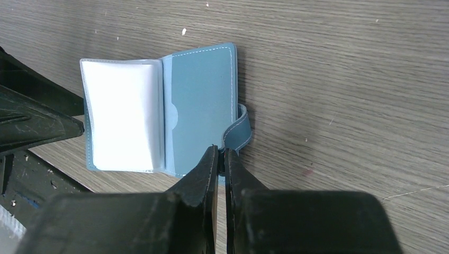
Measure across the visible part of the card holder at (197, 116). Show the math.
Physical span ≈ 9.8 cm
Opposite edges: (159, 59), (172, 174)
Apparent span = √((172 − 159)² + (174 − 59)²) = 116 px
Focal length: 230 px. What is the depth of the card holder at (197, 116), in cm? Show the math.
Depth = focal length × physical span ÷ apparent span = 230 × 9.8 ÷ 116 = 19.4 cm
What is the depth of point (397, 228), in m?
0.14
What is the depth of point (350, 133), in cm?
14.7
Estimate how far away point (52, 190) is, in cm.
29.5
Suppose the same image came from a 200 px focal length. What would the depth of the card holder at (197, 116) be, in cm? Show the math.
Depth = focal length × physical span ÷ apparent span = 200 × 9.8 ÷ 116 = 16.9 cm
